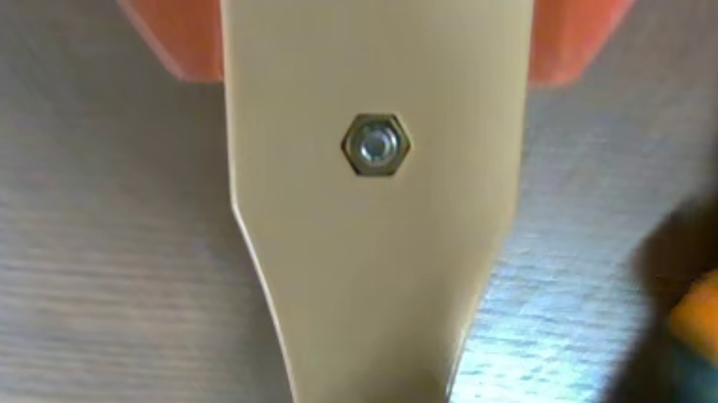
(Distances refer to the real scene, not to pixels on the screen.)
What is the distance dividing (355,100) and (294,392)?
0.128 feet

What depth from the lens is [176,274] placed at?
11.6 centimetres

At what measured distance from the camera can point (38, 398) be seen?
0.123 m

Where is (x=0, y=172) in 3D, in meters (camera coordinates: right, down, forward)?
(-0.064, -0.005, 0.110)

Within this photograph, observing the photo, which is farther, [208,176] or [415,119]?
[208,176]

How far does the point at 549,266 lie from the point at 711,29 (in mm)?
51

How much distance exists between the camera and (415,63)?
0.228 feet

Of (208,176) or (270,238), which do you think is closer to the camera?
(270,238)

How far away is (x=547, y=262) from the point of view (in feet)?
0.389

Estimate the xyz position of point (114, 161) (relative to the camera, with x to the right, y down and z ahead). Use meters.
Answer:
(-0.044, -0.007, 0.110)

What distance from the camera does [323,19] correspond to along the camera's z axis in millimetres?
68

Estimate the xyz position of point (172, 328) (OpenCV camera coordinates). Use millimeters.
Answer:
(-37, 25, 120)

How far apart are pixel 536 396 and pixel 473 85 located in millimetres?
82

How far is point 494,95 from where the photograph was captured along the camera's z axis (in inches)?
2.79

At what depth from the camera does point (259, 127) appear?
0.071 meters

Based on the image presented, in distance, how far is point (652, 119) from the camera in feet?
0.366

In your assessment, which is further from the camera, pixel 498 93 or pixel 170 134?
pixel 170 134

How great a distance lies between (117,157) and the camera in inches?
4.32

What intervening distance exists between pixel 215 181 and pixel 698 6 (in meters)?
0.090
